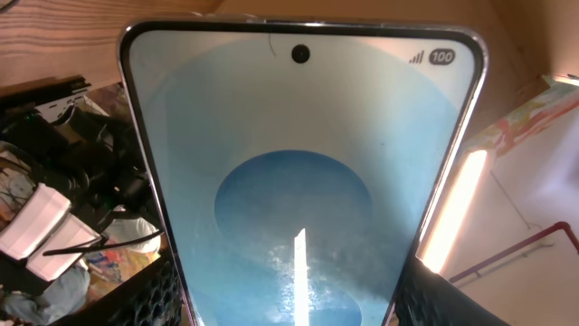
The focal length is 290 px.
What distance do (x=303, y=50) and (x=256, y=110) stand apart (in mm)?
16

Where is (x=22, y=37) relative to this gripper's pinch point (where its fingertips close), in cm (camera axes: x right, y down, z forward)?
(-30.2, -17.7, 23.4)

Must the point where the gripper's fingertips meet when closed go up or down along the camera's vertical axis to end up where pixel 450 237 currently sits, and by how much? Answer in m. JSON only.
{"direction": "down", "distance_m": 0.525}

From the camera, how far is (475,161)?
8.013 ft

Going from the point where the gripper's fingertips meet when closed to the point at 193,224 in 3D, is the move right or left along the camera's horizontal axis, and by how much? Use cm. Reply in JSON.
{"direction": "left", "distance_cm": 2.5}

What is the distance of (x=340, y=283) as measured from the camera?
0.288ft

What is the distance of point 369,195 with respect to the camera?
0.239ft

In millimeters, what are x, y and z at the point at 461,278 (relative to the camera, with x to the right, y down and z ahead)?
(1370, 911, 2320)

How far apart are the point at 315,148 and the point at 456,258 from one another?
2.81 meters

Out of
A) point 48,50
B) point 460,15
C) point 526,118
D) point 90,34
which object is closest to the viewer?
point 48,50

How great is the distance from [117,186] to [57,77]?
0.678ft

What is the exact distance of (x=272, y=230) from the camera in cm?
7.8

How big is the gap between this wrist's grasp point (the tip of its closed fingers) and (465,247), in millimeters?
2799

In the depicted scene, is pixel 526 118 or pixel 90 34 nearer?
pixel 90 34

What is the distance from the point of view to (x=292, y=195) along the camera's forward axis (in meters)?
0.07

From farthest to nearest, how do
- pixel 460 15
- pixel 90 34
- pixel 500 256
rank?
1. pixel 500 256
2. pixel 460 15
3. pixel 90 34

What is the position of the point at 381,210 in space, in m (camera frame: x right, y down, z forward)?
(0.023, 0.012, 0.075)

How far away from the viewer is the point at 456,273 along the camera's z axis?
237.4cm

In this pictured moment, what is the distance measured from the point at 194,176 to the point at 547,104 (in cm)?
327.8

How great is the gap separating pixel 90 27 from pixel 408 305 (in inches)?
20.31

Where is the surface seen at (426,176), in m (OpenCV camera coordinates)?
(0.033, 0.003, 0.070)

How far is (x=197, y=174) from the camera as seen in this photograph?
0.07m

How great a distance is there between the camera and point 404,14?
75.8 cm

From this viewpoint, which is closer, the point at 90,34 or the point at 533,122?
the point at 90,34

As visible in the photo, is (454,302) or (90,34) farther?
(90,34)

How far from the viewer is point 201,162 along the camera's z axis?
0.07 metres

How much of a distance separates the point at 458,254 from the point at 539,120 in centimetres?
137.4
